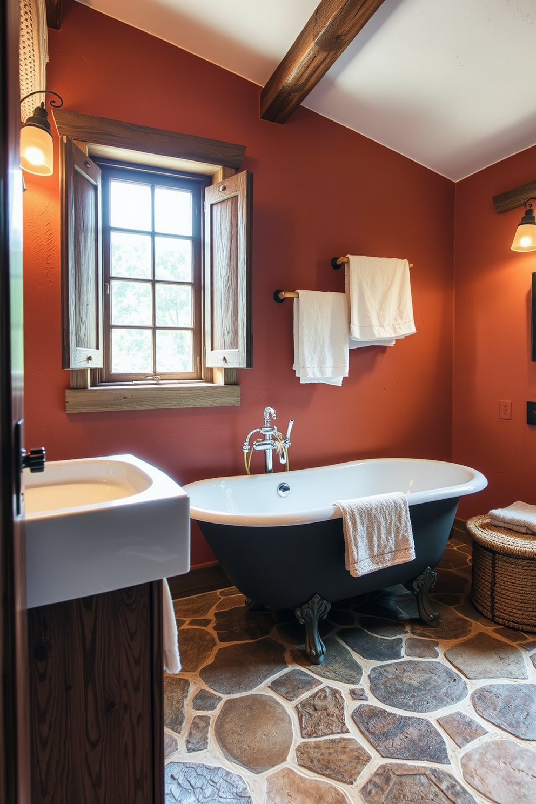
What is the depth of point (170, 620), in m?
1.077
